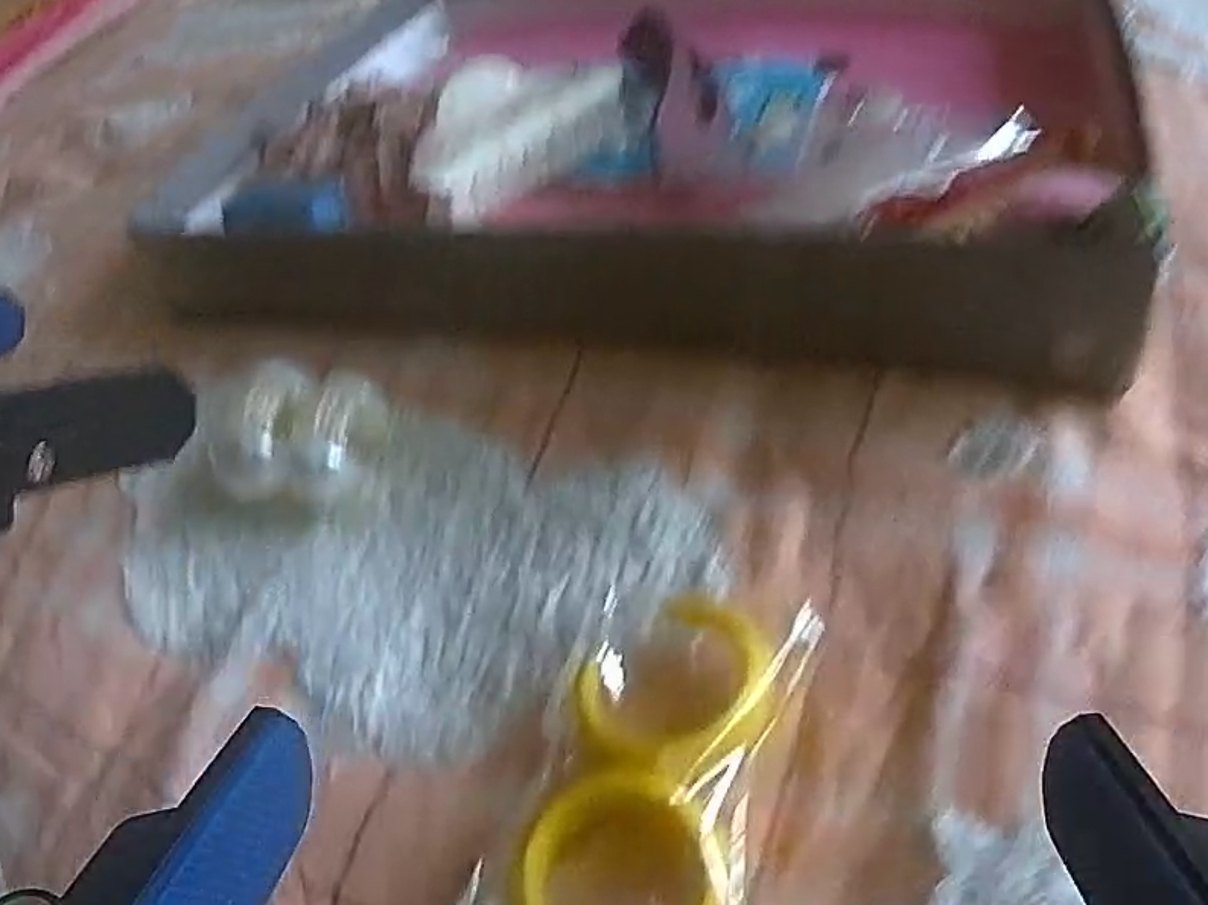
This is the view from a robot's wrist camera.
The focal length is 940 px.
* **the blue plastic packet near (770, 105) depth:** 30 centimeters
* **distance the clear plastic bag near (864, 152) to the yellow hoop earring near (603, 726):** 16 centimeters
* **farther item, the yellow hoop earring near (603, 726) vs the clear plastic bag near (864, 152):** the clear plastic bag
